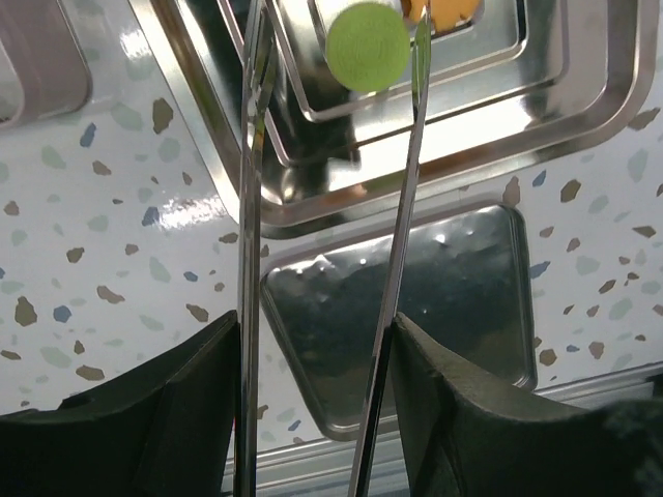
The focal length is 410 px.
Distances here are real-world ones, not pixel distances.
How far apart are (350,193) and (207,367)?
17.3cm

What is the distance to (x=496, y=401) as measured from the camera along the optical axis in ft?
0.232

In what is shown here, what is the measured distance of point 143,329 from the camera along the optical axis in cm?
30.1

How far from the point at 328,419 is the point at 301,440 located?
37mm

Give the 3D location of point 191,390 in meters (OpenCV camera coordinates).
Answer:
(-0.033, 0.031, 0.090)

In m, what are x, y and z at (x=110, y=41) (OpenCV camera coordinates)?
(-0.122, -0.113, 0.214)

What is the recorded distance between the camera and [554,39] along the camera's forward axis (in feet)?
0.735

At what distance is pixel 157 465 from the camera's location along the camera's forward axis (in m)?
0.074

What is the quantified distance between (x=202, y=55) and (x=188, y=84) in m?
0.018

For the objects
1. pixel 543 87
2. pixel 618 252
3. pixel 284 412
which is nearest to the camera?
pixel 543 87

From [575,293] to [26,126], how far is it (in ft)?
1.256

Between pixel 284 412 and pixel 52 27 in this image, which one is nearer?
pixel 52 27

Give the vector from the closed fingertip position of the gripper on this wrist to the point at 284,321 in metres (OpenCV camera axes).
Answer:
(-0.032, 0.027, 0.153)

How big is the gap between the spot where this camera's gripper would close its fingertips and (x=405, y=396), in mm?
48

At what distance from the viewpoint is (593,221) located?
27.7 cm

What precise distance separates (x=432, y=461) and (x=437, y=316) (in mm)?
228

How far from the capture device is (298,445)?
0.366 metres

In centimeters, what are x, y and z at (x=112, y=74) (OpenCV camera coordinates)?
(-12.5, -9.9, 22.1)

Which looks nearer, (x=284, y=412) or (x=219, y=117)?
(x=219, y=117)

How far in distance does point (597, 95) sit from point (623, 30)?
3.4cm

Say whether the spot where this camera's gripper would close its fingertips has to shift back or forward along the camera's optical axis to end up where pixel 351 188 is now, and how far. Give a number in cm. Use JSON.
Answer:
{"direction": "forward", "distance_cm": 10.9}

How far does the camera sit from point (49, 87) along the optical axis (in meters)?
0.190

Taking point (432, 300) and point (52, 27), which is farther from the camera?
point (432, 300)

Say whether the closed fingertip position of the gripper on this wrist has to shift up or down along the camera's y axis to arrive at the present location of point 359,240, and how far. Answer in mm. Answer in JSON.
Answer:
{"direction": "up", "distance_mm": 32}

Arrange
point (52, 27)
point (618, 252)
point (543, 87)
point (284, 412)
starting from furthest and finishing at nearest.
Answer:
point (284, 412)
point (618, 252)
point (543, 87)
point (52, 27)

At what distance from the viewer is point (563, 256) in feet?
0.946

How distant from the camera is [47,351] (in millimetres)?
306
